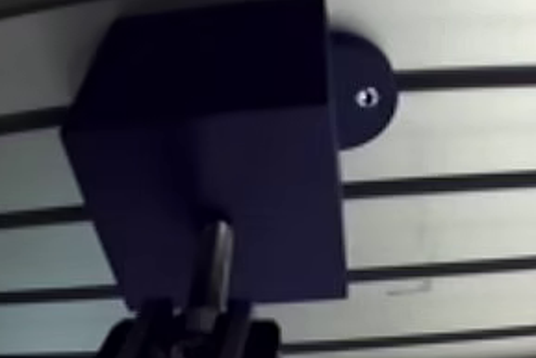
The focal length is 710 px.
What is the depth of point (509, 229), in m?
0.305
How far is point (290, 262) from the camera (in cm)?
21.8
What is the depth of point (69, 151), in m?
0.187
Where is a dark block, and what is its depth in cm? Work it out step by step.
Position in the image: (201, 141)
Opposite edges: (73, 168), (336, 145)
Span in the image = √((336 − 73)² + (168 − 145)²) = 264 px
Real span ≈ 7.4 cm
Depth = focal length × real span ÷ span in the image = 710 × 7.4 ÷ 264 = 19.9 cm
